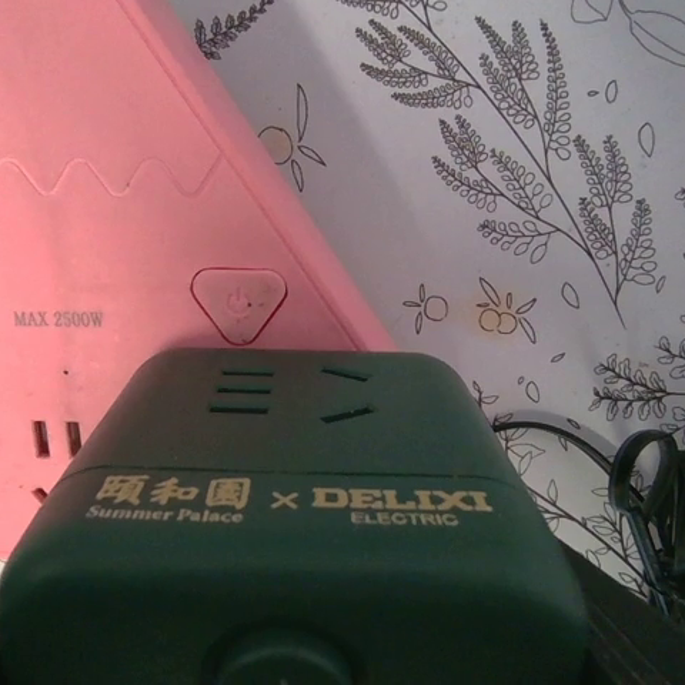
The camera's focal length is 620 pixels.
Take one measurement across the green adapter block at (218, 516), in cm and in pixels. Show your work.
True size ≈ 5.3 cm
Edges: (36, 516), (541, 516)
Size in pixels = 541 - 36 = 505 px
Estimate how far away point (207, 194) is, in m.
0.104
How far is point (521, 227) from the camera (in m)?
0.137
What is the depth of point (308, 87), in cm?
13.3
